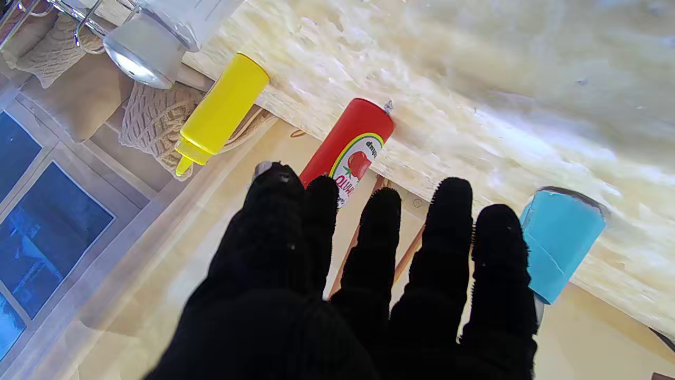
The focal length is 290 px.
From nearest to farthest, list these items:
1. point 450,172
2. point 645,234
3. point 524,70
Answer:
point 524,70, point 645,234, point 450,172

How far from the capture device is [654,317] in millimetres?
298

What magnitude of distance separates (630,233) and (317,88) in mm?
266

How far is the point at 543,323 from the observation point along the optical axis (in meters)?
0.375

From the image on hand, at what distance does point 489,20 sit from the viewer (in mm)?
111

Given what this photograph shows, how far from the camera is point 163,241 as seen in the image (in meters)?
0.489

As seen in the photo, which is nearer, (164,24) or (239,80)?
(164,24)

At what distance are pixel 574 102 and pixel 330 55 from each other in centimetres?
15.0

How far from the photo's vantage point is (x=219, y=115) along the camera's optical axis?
12.73 inches

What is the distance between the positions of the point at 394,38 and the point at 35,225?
2.367 ft

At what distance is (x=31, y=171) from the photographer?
1.884 ft

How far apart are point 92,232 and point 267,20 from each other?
20.69 inches

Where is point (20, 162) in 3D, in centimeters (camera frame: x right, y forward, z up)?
(-65.2, 58.5, 6.7)

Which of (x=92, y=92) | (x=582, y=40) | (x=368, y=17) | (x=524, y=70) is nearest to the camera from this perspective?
(x=582, y=40)

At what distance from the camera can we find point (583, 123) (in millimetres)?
128

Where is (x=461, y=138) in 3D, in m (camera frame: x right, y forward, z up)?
(0.090, 0.205, 0.040)

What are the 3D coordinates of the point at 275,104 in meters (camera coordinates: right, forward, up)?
(-0.093, 0.452, 0.142)

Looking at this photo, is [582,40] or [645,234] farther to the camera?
[645,234]

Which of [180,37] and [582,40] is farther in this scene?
[180,37]

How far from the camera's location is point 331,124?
365 millimetres

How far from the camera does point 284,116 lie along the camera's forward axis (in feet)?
1.608

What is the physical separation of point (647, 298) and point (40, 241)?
2.857ft

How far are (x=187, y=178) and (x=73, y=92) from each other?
0.381 meters
